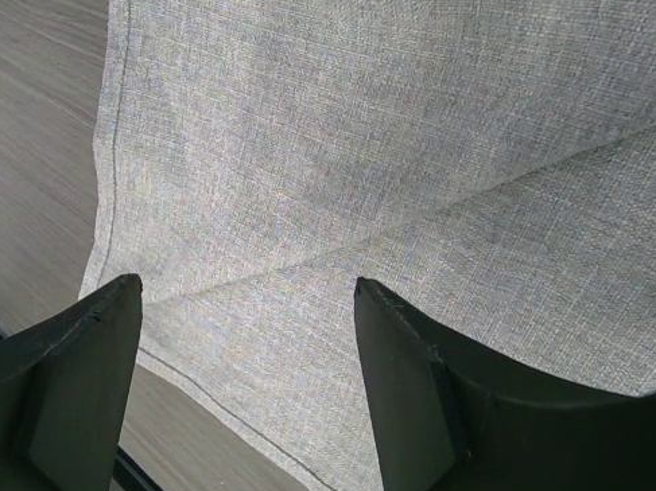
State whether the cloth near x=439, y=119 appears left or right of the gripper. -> right
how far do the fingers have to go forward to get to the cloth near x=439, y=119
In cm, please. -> 4.8 centimeters
